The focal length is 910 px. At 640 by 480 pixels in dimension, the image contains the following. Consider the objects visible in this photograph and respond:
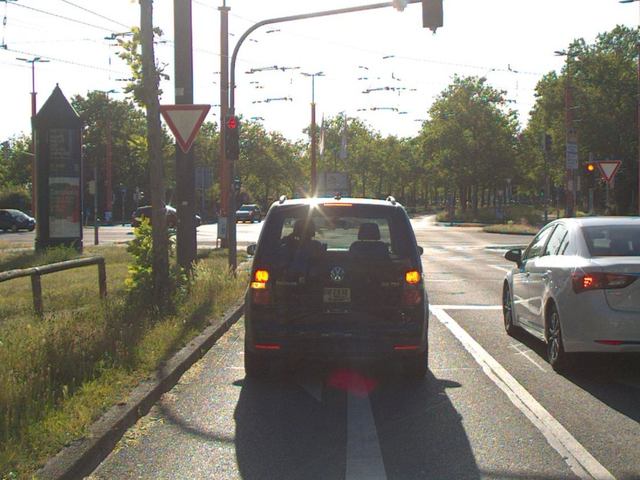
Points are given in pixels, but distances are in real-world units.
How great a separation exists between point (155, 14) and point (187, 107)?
2334 millimetres

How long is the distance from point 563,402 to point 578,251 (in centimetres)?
192

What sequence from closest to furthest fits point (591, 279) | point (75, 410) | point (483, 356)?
1. point (75, 410)
2. point (591, 279)
3. point (483, 356)

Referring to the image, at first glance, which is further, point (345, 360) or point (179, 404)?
point (345, 360)

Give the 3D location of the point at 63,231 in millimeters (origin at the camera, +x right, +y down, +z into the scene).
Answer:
(-8390, -278, 30093)

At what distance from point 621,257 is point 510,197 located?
67.7 metres

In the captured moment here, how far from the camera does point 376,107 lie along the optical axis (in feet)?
120

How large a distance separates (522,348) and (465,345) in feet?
2.09

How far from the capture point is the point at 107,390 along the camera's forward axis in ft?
22.8

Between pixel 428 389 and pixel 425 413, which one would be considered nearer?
pixel 425 413

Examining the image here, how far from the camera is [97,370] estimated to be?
7.43 metres

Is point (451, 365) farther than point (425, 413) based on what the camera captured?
Yes

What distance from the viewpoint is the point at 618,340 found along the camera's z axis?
8.09 metres

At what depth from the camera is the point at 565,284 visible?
8.83 metres

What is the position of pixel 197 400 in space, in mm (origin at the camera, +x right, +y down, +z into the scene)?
(-981, 1236, 7436)

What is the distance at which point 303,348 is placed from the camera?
798cm

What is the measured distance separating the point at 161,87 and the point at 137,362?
5.13 meters

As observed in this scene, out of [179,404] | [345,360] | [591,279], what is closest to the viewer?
[179,404]

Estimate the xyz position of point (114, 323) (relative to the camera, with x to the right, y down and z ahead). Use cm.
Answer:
(-223, 87, 1002)

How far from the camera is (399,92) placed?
119 ft

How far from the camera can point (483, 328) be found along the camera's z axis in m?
12.0

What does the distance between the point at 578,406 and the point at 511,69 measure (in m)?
28.4

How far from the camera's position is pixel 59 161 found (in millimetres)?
29886
